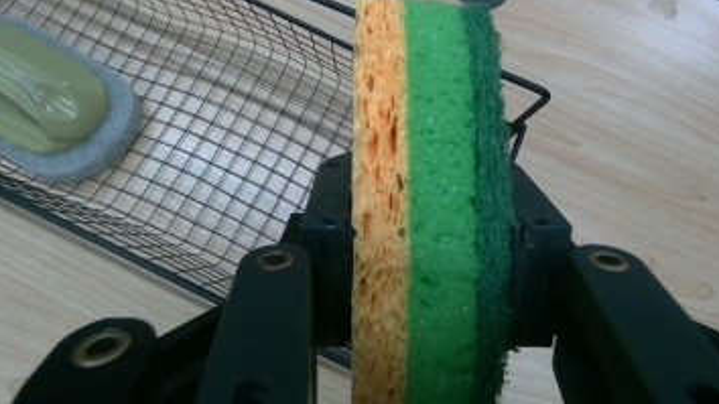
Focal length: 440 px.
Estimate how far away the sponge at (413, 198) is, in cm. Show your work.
Actual size ≈ 2.7 cm
Edges: (354, 198), (510, 198)
Size in pixels = 510 − 354 = 156 px
Distance from the camera = focal length × actual size / size in pixels = 440 × 2.7 / 156 = 7.6 cm
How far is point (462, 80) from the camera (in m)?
0.08
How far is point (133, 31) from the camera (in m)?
0.32
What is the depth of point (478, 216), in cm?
7.5
